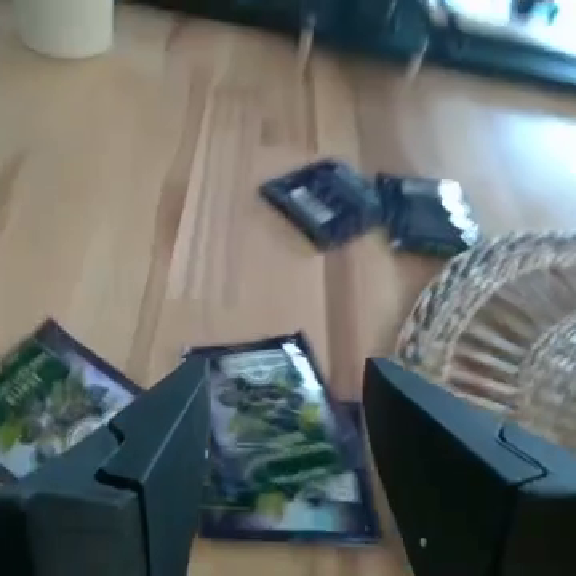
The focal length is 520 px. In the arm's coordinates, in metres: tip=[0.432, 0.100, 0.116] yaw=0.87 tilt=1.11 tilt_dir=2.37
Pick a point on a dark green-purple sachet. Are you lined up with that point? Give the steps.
Dark green-purple sachet: pixel (276, 424)
Spot straight below the gripper: (234, 552)
Offset right in the picture ≈ 0.016 m
Offset up in the picture ≈ 0.052 m
Picture right, in the arm's axes = (cos(yaw), sin(yaw)) = (cos(0.87), sin(0.87)) = (0.645, 0.764)
Picture up, in the arm's axes = (-sin(yaw), cos(yaw)) = (-0.764, 0.645)
Move = offset right × picture right + offset up × picture up = 0.016 × (0.645, 0.764) + 0.052 × (-0.764, 0.645) = (-0.029, 0.046) m
New position = tip + move = (0.432, 0.100) + (-0.029, 0.046) = (0.403, 0.146) m
Distance to move = √((-0.029)² + 0.046²) = 0.054 m
Lined up (within 0.02 m)? 0.054 ≥ 0.02, so no
